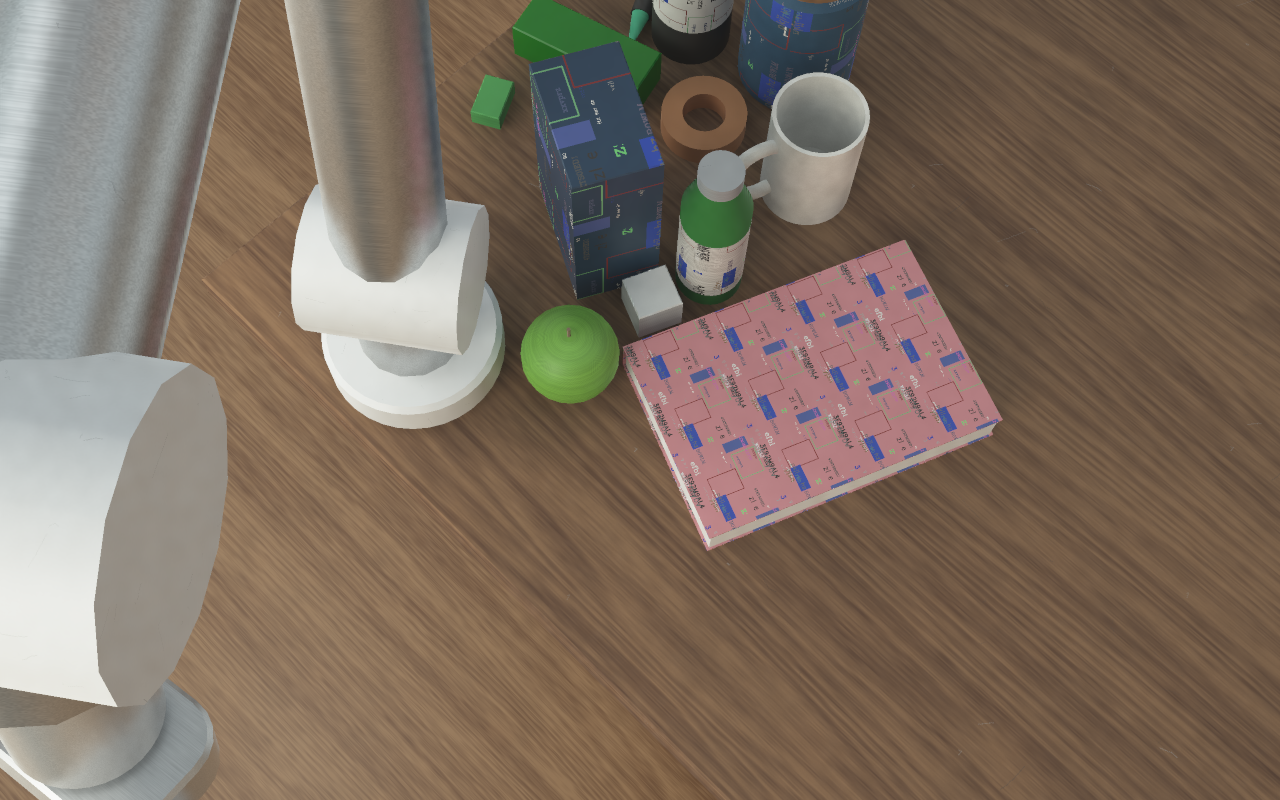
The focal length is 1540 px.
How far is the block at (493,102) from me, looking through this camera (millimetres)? 1135
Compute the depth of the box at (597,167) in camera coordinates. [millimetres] 952
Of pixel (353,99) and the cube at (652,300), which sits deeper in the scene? cube at (652,300)
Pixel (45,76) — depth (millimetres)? 419
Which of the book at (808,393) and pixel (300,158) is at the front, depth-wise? book at (808,393)
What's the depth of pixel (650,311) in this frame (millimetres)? 1056
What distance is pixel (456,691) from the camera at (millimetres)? 1927
